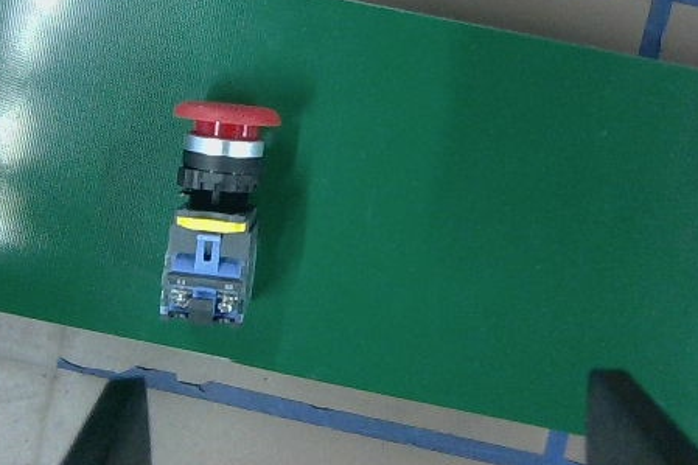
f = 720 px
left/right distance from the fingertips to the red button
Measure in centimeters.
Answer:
4.6 cm to the left.
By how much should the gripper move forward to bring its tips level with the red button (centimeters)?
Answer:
11.0 cm.
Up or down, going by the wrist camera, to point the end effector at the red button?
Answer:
Up.
